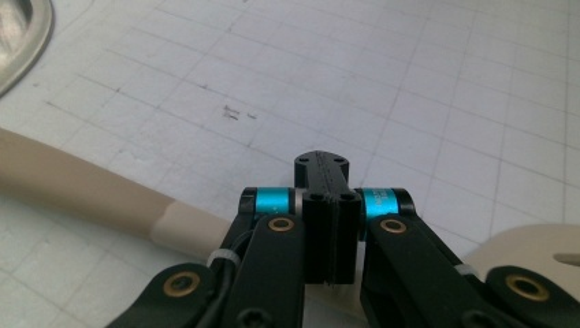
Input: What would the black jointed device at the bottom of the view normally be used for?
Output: It is a gripper, normally used for grasping and holding objects.
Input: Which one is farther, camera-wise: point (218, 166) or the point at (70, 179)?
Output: point (218, 166)
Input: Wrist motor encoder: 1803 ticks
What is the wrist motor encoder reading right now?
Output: The wrist motor encoder reads 1803 ticks.
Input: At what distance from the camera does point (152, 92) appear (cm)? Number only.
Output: 13.9
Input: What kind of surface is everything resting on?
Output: A white surface with grid lines
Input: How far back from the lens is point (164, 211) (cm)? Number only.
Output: 9.2
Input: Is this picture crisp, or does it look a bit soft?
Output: It looks a bit soft and hazy, with fairly even, muted light.
